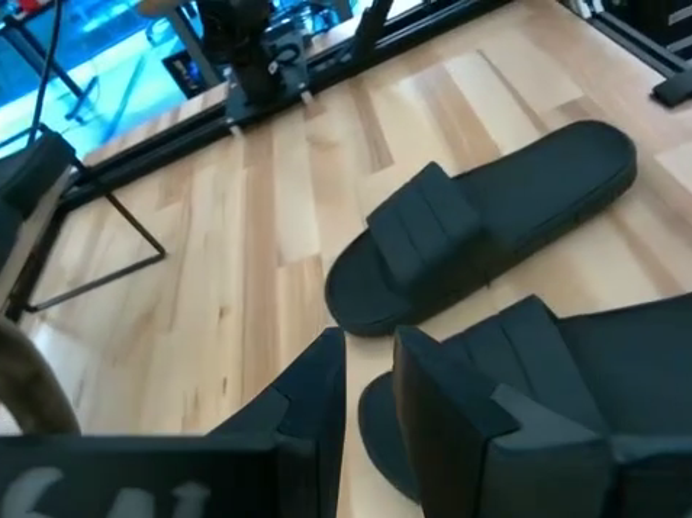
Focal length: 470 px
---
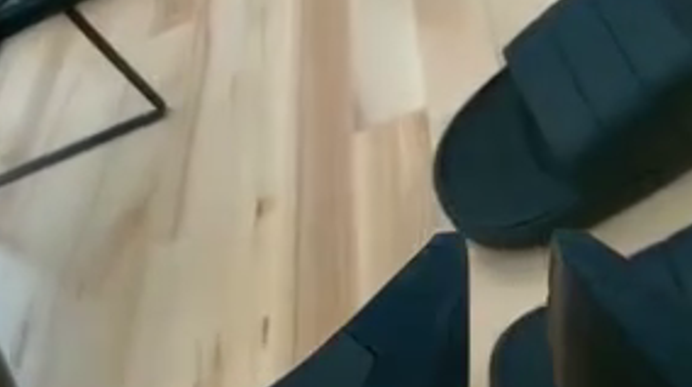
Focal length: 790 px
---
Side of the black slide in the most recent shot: right.
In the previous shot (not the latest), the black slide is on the right.
